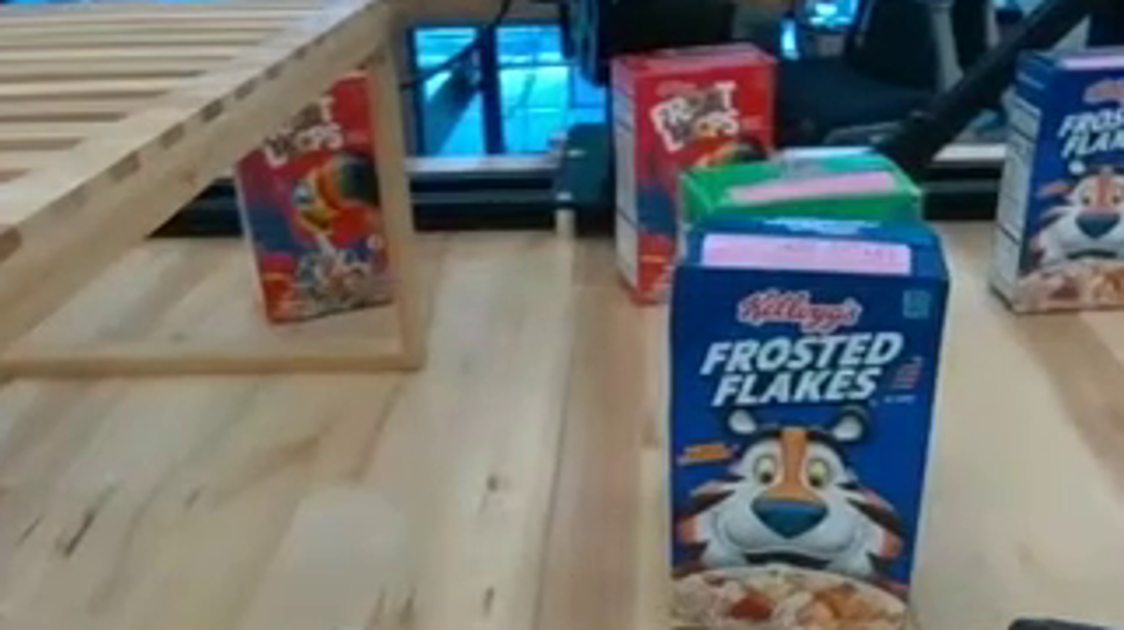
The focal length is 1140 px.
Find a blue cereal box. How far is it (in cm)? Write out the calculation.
Position in the image: (807, 295)
Edge pixels: (671, 427), (930, 433)
Size in the image = √((930 - 671)² + (433 - 427)²) = 259 px
True size ≈ 7.5 cm
Distance from the camera = focal length × true size / size in the image = 1140 × 7.5 / 259 = 33.0 cm
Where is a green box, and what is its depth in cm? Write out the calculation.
Position in the image: (807, 187)
Edge pixels: (682, 194), (913, 183)
Size in the image = √((913 - 682)² + (194 - 183)²) = 231 px
True size ≈ 7.5 cm
Distance from the camera = focal length × true size / size in the image = 1140 × 7.5 / 231 = 37.0 cm
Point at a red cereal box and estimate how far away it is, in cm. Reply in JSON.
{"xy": [309, 169], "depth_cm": 59.4}
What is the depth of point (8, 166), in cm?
24.5
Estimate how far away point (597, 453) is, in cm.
48.9
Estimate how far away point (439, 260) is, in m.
0.715
